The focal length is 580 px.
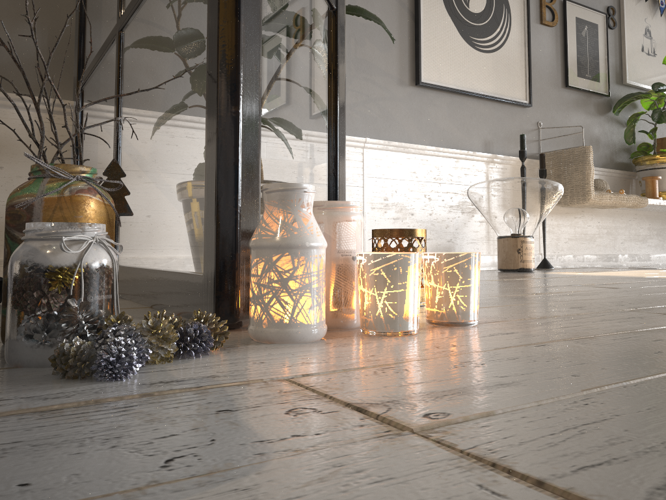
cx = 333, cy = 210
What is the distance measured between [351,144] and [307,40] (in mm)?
1429

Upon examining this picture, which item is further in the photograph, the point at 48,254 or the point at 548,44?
the point at 548,44

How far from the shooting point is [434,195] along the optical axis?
109 inches

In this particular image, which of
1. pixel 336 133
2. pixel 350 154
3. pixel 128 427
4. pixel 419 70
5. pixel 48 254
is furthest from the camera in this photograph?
pixel 419 70

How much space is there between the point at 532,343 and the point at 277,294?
28cm

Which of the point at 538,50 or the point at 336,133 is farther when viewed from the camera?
the point at 538,50

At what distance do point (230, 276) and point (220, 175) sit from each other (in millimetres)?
128

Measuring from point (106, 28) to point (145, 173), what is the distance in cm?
62

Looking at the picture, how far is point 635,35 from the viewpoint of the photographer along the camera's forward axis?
3.77 meters

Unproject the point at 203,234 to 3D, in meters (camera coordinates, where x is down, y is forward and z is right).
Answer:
(0.03, 0.80, -0.18)

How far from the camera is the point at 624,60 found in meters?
3.68

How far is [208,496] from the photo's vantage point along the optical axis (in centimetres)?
24

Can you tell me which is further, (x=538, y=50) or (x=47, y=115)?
(x=538, y=50)

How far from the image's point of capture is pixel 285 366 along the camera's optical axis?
504mm

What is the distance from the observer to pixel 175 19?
0.99 metres

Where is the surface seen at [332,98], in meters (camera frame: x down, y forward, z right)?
(-0.25, 1.29, 0.00)

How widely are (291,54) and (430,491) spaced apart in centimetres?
86

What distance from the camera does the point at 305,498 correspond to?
0.78ft

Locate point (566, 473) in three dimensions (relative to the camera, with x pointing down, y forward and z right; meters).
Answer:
(0.12, 0.26, 0.11)

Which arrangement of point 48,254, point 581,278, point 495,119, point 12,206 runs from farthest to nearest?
point 495,119 → point 581,278 → point 12,206 → point 48,254

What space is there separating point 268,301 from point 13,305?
0.24 meters

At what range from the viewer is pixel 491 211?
262 centimetres

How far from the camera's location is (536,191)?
250 centimetres
